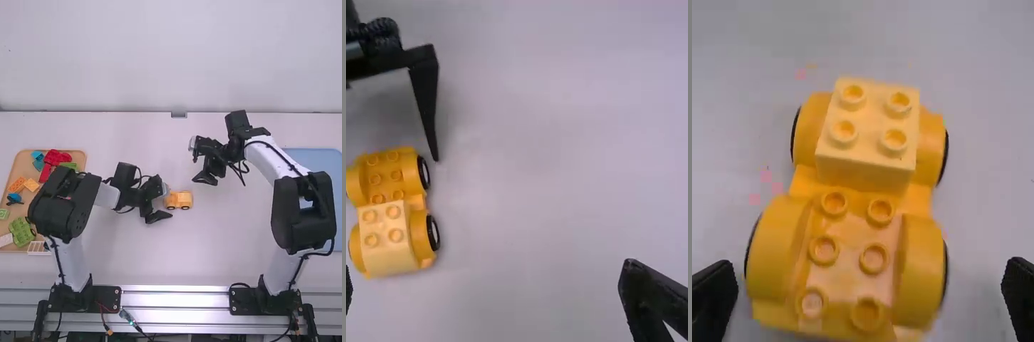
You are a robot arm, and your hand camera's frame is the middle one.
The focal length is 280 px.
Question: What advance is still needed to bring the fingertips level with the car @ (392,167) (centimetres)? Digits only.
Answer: 11.6

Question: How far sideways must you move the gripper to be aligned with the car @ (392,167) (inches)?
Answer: left by 2.6

